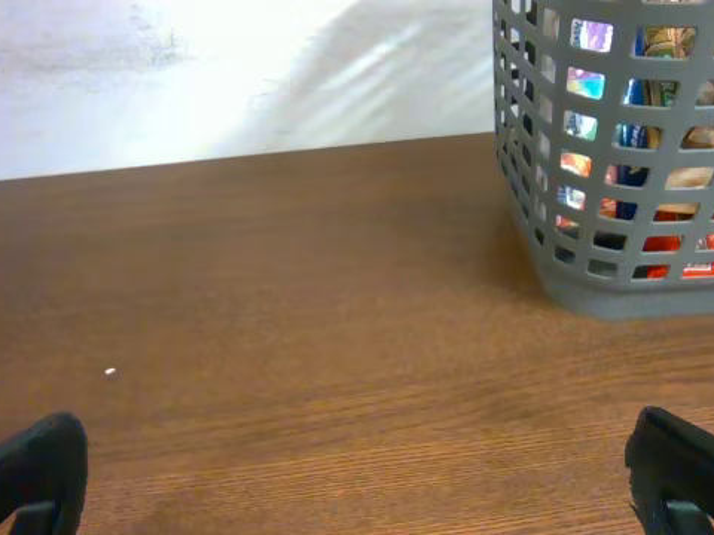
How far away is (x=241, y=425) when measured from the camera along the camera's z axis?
0.290m

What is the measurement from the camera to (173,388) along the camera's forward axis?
0.318 metres

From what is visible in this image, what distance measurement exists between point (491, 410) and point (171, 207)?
38.5cm

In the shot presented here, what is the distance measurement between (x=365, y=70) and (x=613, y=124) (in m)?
0.381

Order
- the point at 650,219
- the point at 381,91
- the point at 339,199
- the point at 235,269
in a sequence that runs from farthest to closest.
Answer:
the point at 381,91 > the point at 339,199 > the point at 235,269 > the point at 650,219

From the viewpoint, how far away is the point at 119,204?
0.526 m

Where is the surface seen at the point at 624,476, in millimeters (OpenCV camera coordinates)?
(140, 110, 243)

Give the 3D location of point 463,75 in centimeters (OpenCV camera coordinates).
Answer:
(12.7, -23.0, 57.0)

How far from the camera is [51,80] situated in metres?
0.540

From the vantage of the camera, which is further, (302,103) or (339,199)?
(302,103)

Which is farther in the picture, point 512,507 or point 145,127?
point 145,127

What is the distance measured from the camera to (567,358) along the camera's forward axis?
309 mm

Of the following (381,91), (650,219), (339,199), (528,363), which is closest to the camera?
(650,219)

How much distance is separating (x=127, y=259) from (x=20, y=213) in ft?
0.587

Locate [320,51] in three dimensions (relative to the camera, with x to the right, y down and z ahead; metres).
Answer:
(-0.040, -0.243, 0.544)

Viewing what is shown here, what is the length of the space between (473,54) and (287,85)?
0.220 meters

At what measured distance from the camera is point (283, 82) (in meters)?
0.560

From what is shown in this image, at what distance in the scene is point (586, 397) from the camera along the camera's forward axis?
11.16 inches

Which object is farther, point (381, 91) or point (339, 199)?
point (381, 91)

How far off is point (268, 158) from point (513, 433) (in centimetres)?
44.4

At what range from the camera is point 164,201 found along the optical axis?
1.723 feet

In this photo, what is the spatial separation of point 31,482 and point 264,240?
1.232ft

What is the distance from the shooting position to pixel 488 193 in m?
0.489
